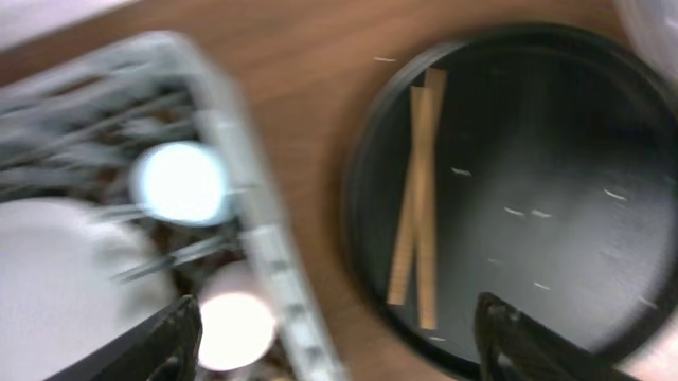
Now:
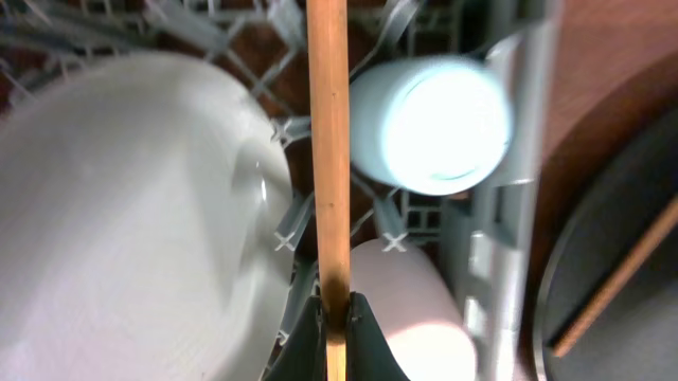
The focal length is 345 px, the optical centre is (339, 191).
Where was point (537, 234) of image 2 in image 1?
[343, 223]
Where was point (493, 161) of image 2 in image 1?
[212, 186]
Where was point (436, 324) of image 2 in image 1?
[223, 295]
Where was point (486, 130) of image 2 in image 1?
[198, 171]
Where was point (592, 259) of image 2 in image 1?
[389, 226]
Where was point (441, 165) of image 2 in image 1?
[181, 199]
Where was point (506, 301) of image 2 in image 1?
[260, 264]
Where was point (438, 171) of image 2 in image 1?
[181, 203]
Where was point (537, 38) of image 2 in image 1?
[205, 117]
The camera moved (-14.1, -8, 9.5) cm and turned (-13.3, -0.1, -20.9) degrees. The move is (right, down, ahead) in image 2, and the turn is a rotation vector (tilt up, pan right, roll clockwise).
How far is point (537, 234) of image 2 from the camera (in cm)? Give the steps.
Same point in image 1: (343, 223)
Lens distortion: small
Corrected for the turn = (343, 223) rotated by (13.3, 0.1, 20.9) degrees = (346, 144)
Shift in x = 346 - 537 = -191 px
Pixels from centre = 346 - 339 = 7 px
Depth = (focal length * move right - pixels from centre * move ahead) / shift = (345 * (-14.1) - 7 * 9.5) / (-191) = (-4864.5 - 66.5) / (-191) = -4931 / (-191) = 25.8 cm
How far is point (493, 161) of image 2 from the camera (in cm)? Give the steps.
Same point in image 1: (212, 186)
Lens distortion: small
Corrected for the turn = (212, 186) rotated by (13.3, 0.1, 20.9) degrees = (232, 58)
Shift in x = 232 - 493 = -261 px
Pixels from centre = 232 - 339 = -107 px
Depth = (focal length * move right - pixels from centre * move ahead) / shift = (345 * (-14.1) - (-107) * 9.5) / (-261) = (-4864.5 - (-1016.5)) / (-261) = -3848 / (-261) = 14.7 cm
